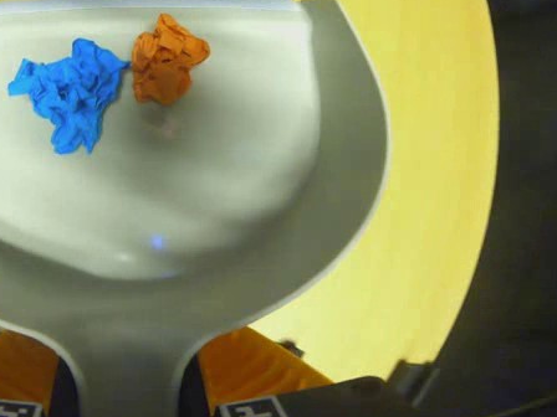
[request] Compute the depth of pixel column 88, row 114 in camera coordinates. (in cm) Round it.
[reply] 15 cm.
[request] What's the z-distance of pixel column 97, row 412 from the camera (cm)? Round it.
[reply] 9 cm.
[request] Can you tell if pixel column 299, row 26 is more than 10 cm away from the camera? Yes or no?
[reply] Yes.
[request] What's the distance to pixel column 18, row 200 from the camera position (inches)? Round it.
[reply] 5 in.
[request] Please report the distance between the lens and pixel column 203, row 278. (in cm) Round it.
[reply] 15 cm.
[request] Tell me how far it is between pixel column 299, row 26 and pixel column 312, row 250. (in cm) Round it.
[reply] 12 cm.
